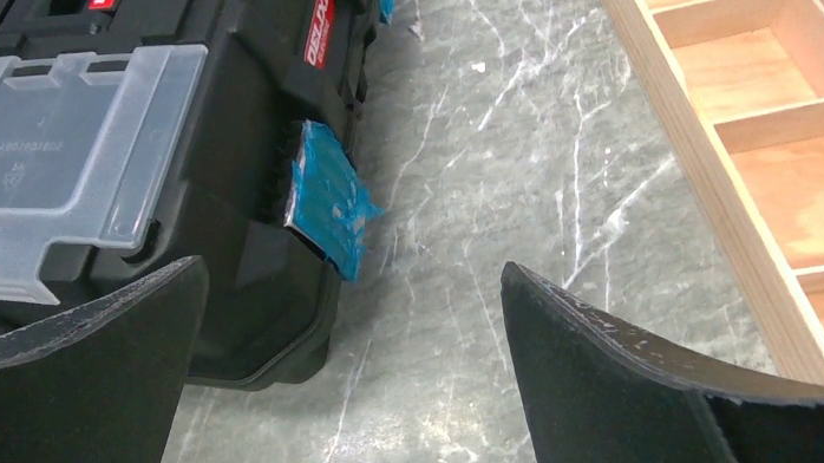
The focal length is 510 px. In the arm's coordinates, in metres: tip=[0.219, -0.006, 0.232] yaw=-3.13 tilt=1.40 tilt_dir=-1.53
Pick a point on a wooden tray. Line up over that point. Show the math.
Wooden tray: pixel (738, 0)
Going straight down, the gripper lands at: (426, 398)
Gap right in the picture ≈ 0.259 m
Gap up in the picture ≈ 0.279 m
Picture right, in the arm's axes = (cos(yaw), sin(yaw)) = (cos(-3.13), sin(-3.13)) = (-1.000, -0.012)
Picture up, in the arm's axes = (-sin(yaw), cos(yaw)) = (0.012, -1.000)
Move = gap right × picture right + gap up × picture up = 0.259 × (-1.000, -0.012) + 0.279 × (0.012, -1.000) = (-0.256, -0.282) m
Goal = tip + move = (0.219, -0.006) + (-0.256, -0.282) = (-0.037, -0.288) m
Distance to move = √((-0.256)² + (-0.282)²) = 0.381 m
Lined up before moving (within 0.02 m)? 0.381 ≥ 0.02, so no
